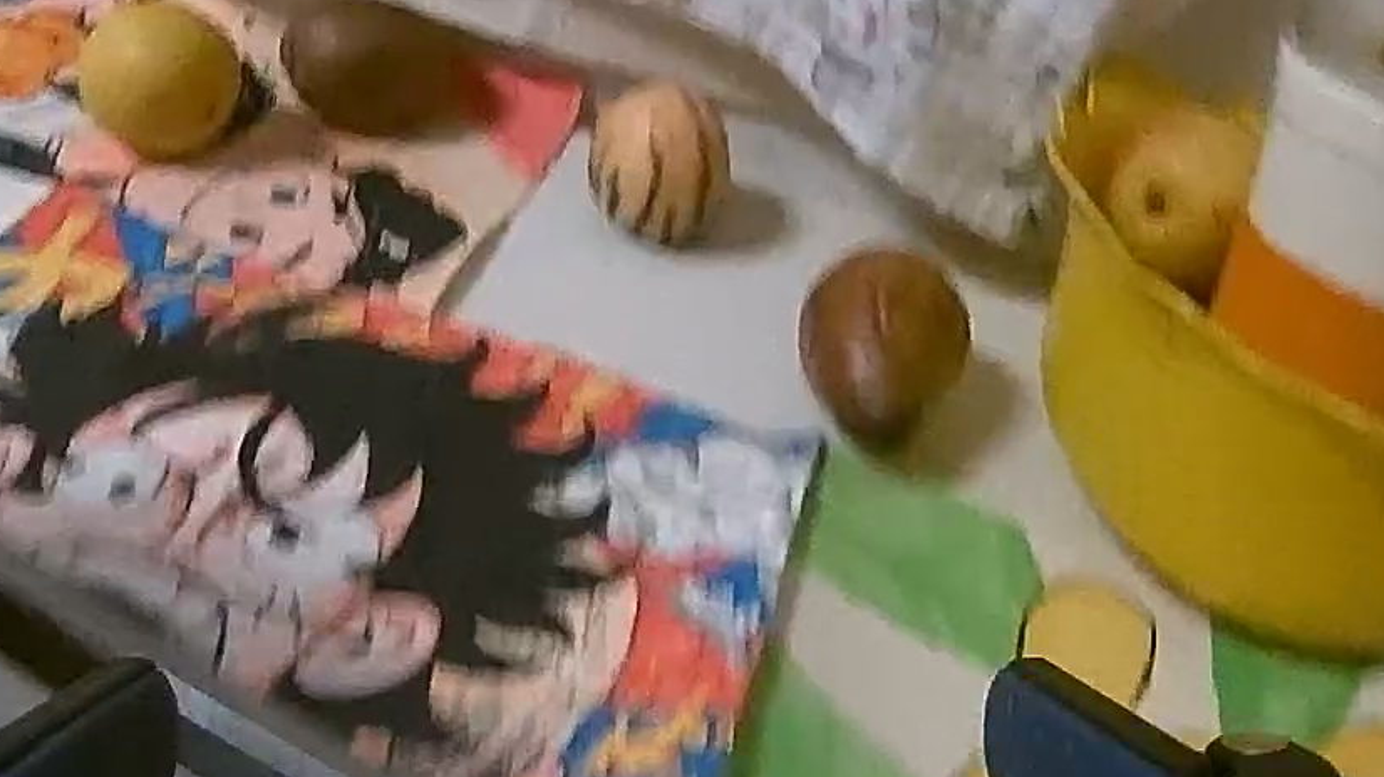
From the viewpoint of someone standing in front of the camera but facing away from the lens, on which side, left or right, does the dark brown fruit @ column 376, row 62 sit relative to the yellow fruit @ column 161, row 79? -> Right
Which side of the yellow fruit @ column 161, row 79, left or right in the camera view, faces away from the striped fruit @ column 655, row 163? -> Left
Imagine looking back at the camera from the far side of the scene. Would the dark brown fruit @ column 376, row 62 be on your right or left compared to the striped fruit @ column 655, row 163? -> Right
